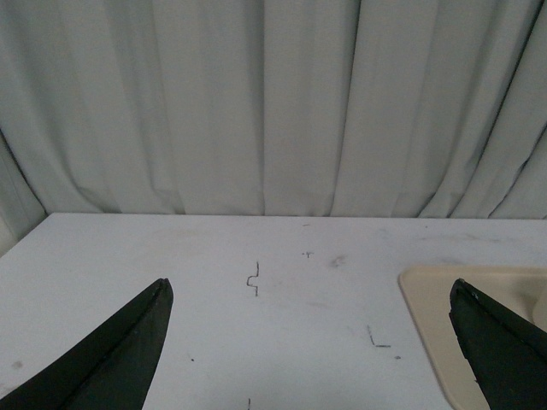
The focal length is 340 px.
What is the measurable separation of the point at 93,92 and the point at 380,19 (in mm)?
394

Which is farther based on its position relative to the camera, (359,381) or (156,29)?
(156,29)

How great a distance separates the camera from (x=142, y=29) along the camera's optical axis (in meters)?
0.445

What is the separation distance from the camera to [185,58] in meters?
0.447

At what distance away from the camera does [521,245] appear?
0.549 meters

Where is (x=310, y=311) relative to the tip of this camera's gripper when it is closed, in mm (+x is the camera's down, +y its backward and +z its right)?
(107, -329, 38)

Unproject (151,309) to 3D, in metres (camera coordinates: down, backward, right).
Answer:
(0.025, -0.085, -0.030)

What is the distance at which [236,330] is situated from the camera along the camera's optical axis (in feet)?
1.328

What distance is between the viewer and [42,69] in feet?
1.560

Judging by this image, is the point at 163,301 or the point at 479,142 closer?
the point at 163,301

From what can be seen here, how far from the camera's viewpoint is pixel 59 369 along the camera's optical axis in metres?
0.065

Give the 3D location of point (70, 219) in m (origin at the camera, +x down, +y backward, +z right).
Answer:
(0.018, -0.616, -0.369)

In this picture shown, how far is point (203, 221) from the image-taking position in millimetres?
610

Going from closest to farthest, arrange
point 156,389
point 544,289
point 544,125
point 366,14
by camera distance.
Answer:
point 156,389, point 366,14, point 544,289, point 544,125

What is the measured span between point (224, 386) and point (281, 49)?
404mm

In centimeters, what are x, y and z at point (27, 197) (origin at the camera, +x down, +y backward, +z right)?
(-2.1, -58.4, -42.5)

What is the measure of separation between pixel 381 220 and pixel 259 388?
37.8 centimetres

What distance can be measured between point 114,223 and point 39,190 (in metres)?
0.140

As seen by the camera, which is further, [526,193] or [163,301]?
[526,193]

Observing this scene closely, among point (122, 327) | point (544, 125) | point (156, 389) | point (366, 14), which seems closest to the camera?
point (122, 327)

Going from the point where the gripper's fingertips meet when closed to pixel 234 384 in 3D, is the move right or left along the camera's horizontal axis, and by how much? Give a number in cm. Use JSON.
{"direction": "left", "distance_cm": 4.8}

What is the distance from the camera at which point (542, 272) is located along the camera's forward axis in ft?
1.592

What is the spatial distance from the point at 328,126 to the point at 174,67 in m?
0.229

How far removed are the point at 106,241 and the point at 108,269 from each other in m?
0.078

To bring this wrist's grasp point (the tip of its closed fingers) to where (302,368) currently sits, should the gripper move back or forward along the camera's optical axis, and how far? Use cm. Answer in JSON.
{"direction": "forward", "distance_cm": 26.0}

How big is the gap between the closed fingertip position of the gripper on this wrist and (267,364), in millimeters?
301

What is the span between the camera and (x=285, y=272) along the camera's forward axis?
493 millimetres
